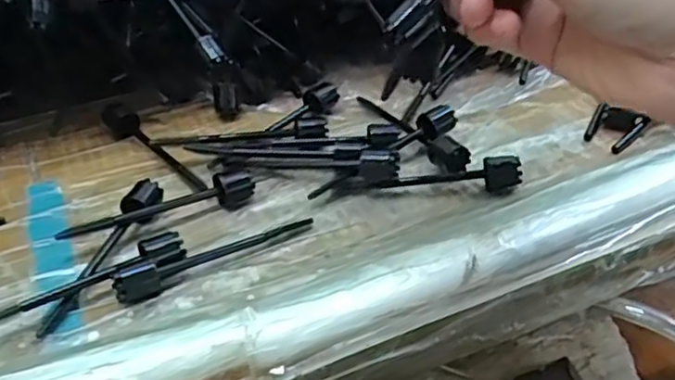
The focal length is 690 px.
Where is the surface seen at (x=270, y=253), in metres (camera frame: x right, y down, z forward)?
(-0.028, 0.027, 0.293)

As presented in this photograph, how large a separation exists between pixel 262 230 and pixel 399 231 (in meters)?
0.060

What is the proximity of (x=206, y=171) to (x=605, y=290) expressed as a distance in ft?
0.614

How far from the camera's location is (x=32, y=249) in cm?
29.6

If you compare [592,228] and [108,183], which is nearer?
[592,228]

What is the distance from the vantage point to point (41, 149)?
360 millimetres

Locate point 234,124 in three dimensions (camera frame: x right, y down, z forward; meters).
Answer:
(-0.056, -0.035, 0.374)

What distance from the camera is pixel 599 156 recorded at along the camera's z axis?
34.1cm

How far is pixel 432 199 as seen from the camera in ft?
1.047

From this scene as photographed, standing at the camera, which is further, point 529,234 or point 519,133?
point 519,133

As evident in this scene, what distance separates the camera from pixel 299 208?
31.8 centimetres

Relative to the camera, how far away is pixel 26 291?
0.278m

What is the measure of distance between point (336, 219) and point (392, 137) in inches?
2.24

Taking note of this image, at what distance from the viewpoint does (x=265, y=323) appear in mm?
237

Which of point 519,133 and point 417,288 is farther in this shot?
point 519,133

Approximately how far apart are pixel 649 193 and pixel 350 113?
0.159 meters

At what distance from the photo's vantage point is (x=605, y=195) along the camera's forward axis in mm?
291

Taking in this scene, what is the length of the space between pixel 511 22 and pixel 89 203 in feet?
0.673

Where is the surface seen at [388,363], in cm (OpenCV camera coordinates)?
(1.9, 6.4, 25.4)

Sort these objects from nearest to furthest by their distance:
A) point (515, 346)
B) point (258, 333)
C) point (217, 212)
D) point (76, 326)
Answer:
1. point (258, 333)
2. point (76, 326)
3. point (217, 212)
4. point (515, 346)

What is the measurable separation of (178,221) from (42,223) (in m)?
0.060

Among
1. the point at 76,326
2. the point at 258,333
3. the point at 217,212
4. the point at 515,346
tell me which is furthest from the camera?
the point at 515,346

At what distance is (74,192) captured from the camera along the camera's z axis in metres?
0.330
